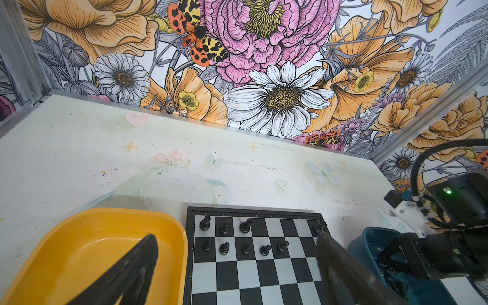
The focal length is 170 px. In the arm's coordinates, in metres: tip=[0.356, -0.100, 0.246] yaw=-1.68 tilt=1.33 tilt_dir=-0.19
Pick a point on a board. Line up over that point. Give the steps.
Board: pixel (236, 277)
Where the gripper would land: below the picture
Gap right in the picture: about 0.073 m
Gap up in the picture: about 0.039 m
Picture right, in the arm's axes = (cos(yaw), sin(yaw)) = (cos(-1.68), sin(-1.68)) = (-0.109, -0.994)
Picture up, in the arm's axes = (-sin(yaw), cos(yaw)) = (0.994, -0.109)
Move = gap right * picture right + gap up * picture up = 0.073 * (-0.109, -0.994) + 0.039 * (0.994, -0.109) = (0.031, -0.077) m
New position = tip + move = (0.356, -0.100) + (0.031, -0.077) = (0.387, -0.177) m
Distance to move = sqrt(0.031^2 + (-0.077)^2) = 0.083 m
Lined up to begin with (within 0.02 m)? 0.083 >= 0.02, so no
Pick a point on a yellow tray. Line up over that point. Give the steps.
Yellow tray: pixel (89, 242)
Where the gripper would land: below the picture
Gap right in the picture: about -0.150 m
Gap up in the picture: about 0.067 m
Picture right, in the arm's axes = (cos(yaw), sin(yaw)) = (cos(-1.68), sin(-1.68)) = (-0.109, -0.994)
Picture up, in the arm's axes = (-sin(yaw), cos(yaw)) = (0.994, -0.109)
Move = gap right * picture right + gap up * picture up = -0.150 * (-0.109, -0.994) + 0.067 * (0.994, -0.109) = (0.083, 0.142) m
New position = tip + move = (0.356, -0.100) + (0.083, 0.142) = (0.439, 0.042) m
Distance to move = sqrt(0.083^2 + 0.142^2) = 0.164 m
Lined up to begin with (within 0.02 m)? 0.164 >= 0.02, so no
